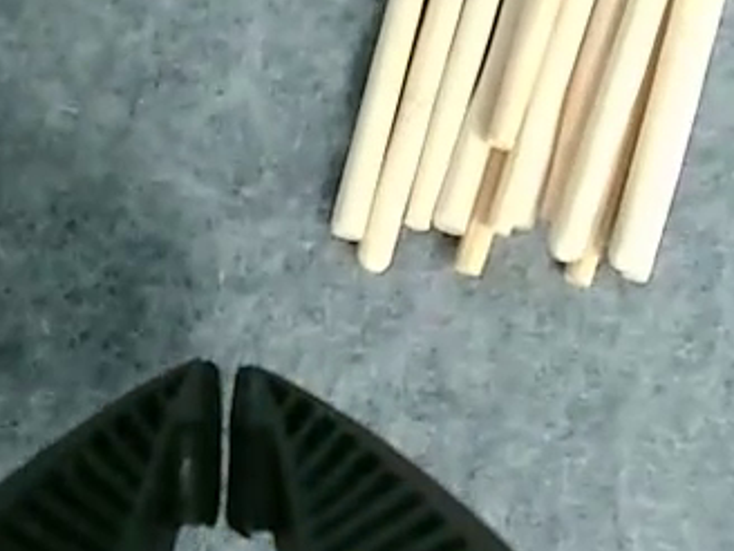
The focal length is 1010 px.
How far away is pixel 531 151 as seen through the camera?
0.539 feet

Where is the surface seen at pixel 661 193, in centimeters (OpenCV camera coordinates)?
(4.7, -1.3, 16.6)

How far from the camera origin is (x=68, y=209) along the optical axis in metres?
0.154

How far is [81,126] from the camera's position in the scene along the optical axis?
15.6 centimetres

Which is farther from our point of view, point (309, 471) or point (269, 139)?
point (269, 139)

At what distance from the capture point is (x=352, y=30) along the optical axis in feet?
0.540

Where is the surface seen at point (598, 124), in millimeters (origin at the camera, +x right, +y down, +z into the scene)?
(37, -25, 165)

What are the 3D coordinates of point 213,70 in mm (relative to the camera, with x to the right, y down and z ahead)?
(-25, -33, 160)

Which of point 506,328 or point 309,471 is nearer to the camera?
point 309,471

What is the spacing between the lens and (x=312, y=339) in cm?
15.8

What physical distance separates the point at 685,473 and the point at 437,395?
0.041 meters

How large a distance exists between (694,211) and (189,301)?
8.4 centimetres

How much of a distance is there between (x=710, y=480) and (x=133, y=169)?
10.3 centimetres

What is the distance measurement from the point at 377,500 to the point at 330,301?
0.058 metres

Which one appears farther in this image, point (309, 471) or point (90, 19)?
point (90, 19)

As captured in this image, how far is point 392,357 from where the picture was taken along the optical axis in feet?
0.525

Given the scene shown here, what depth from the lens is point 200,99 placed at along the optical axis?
0.159 metres

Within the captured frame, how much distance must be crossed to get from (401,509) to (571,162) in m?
0.081

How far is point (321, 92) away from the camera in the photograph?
0.163 metres

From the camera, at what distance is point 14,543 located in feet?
0.307
